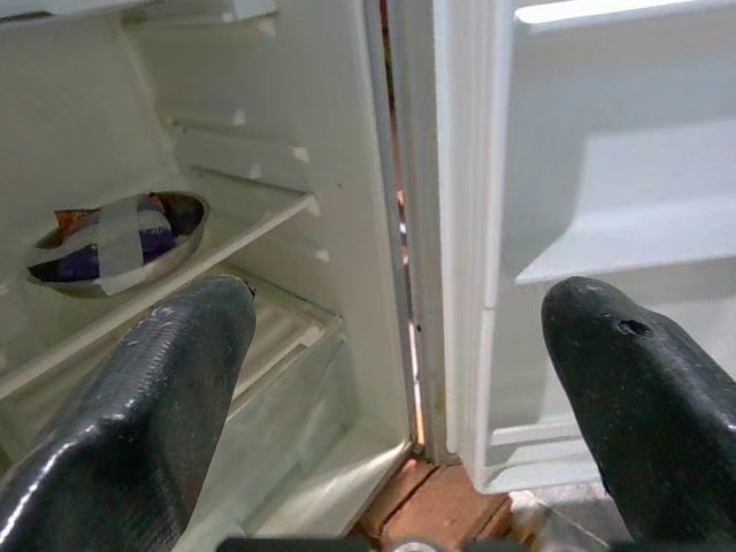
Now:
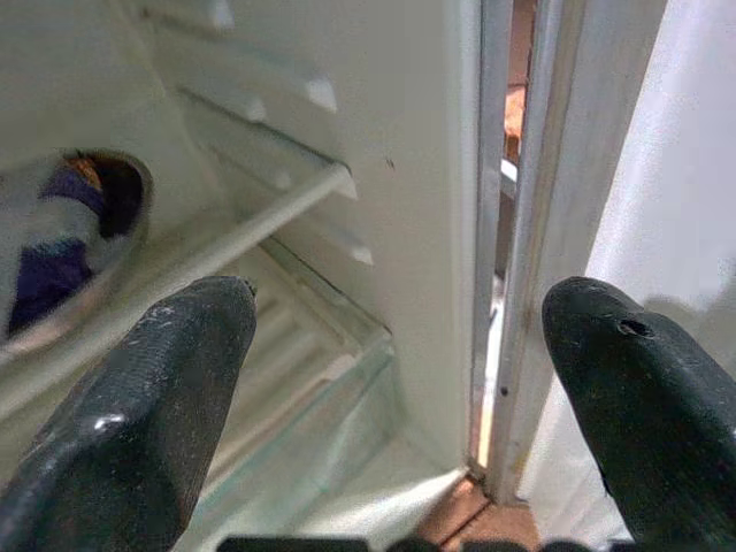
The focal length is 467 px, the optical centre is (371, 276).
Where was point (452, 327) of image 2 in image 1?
[382, 291]
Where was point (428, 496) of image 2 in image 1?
[381, 464]
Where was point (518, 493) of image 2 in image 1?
[447, 445]
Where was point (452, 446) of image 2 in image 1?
[394, 419]
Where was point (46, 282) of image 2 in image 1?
[161, 244]
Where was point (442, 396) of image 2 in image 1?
[381, 364]
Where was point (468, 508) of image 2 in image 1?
[415, 478]
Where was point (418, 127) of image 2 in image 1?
[352, 162]
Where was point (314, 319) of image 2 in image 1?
[289, 312]
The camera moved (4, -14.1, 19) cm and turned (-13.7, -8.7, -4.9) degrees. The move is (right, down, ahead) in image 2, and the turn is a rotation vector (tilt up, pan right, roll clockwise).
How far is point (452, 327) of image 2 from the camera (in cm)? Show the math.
Match in image 1: (382, 291)
Lens distortion: small
Corrected for the turn = (382, 291) rotated by (13.7, 8.7, 4.9) degrees = (459, 181)
Disparity in y = 181 - 327 = -146 px
Pixels from centre = 181 - 276 = -95 px
Depth = (focal length * move down - pixels from centre * move ahead) / disparity = (467 * (-14.1) - (-95) * 19) / (-146) = (-6584.7 - (-1805)) / (-146) = -4779.7 / (-146) = 32.7 cm
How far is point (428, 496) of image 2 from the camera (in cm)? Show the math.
Match in image 1: (381, 464)
Lens distortion: small
Corrected for the turn = (381, 464) rotated by (13.7, 8.7, 4.9) degrees = (439, 348)
Disparity in y = 348 - 496 = -148 px
Pixels from centre = 348 - 276 = 72 px
Depth = (focal length * move down - pixels from centre * move ahead) / disparity = (467 * (-14.1) - 72 * 19) / (-148) = (-6584.7 - 1368) / (-148) = -7952.7 / (-148) = 53.7 cm
